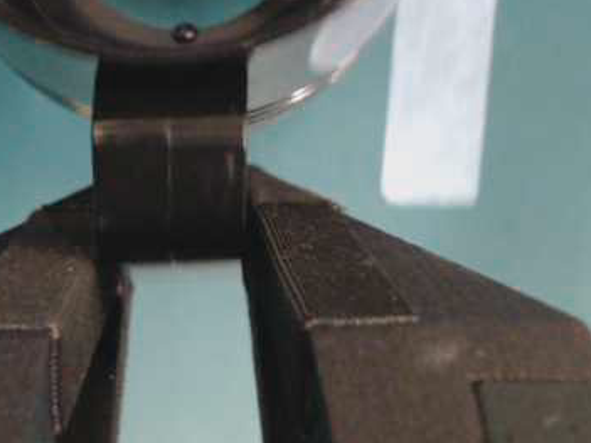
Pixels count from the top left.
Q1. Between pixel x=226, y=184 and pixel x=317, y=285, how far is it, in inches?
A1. roughly 0.9 in

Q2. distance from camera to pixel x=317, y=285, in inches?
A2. roughly 3.8 in

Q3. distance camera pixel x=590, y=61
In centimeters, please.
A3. roughly 20.4 cm

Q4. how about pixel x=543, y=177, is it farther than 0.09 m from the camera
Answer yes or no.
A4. yes

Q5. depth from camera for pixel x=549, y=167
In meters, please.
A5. roughly 0.208 m

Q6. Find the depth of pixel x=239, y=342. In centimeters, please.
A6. roughly 20.5 cm

